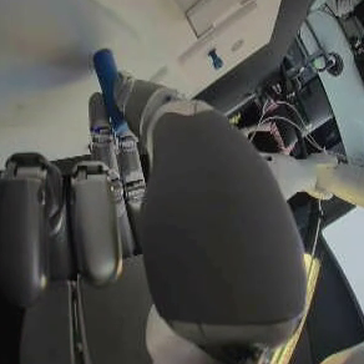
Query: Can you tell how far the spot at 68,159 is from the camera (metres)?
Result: ~0.24 m.
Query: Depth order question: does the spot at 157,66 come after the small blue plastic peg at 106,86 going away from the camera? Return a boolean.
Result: True
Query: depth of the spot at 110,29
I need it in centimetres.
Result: ~9 cm.
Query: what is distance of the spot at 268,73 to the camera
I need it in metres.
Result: ~0.51 m.
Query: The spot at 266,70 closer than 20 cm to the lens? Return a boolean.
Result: False
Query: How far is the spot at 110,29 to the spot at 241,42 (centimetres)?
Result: ~20 cm.
